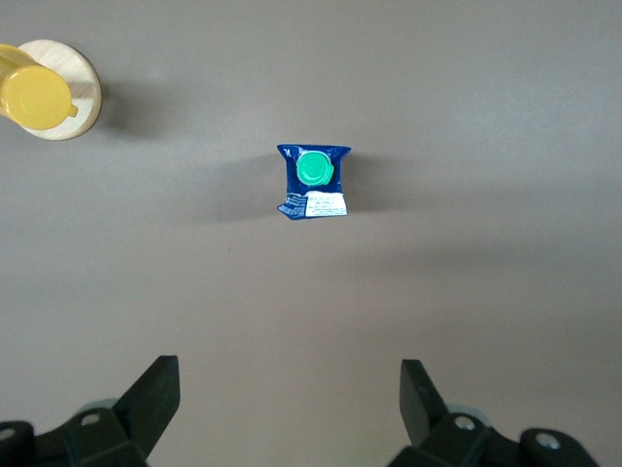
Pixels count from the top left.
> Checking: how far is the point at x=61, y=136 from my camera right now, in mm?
517 mm.
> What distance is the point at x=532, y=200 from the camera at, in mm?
554 mm.
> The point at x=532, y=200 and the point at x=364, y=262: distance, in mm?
263 mm.
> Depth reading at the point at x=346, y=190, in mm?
551 mm.
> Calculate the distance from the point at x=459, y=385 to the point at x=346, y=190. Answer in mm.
368 mm.
